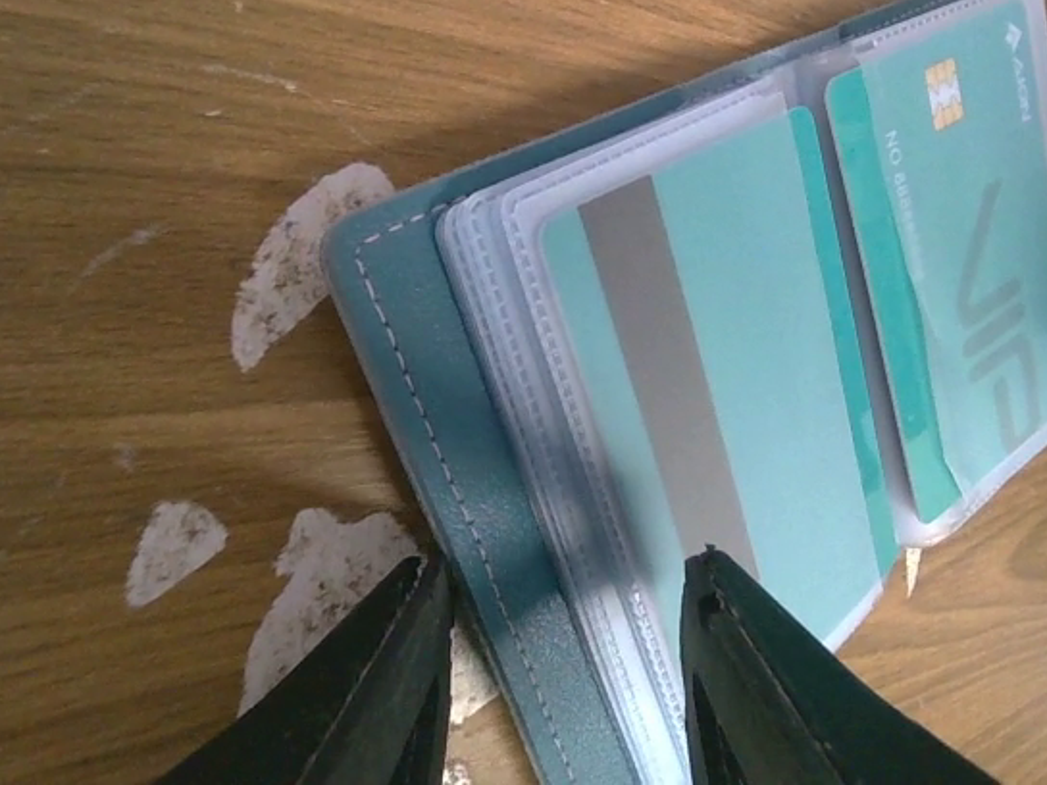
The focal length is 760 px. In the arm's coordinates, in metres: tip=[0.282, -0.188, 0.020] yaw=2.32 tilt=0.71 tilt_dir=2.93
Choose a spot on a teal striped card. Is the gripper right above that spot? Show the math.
Teal striped card: at (718, 420)
Where the gripper would land: (554, 595)
Error right in the image ≈ 0.025 m
Error up in the image ≈ 0.020 m
Image right, in the arm's axes = (cos(yaw), sin(yaw)) = (cos(2.32), sin(2.32)) = (-0.681, 0.732)
Image up, in the arm's axes = (-sin(yaw), cos(yaw)) = (-0.732, -0.681)
Move = error right × image right + error up × image up = 0.025 × (-0.681, 0.732) + 0.020 × (-0.732, -0.681) = (-0.032, 0.005) m
Target = tip + move = (0.282, -0.188) + (-0.032, 0.005) = (0.250, -0.183) m
Distance to move = √((-0.032)² + 0.005²) = 0.032 m
Lined up (within 0.02 m)? 0.032 ≥ 0.02, so no
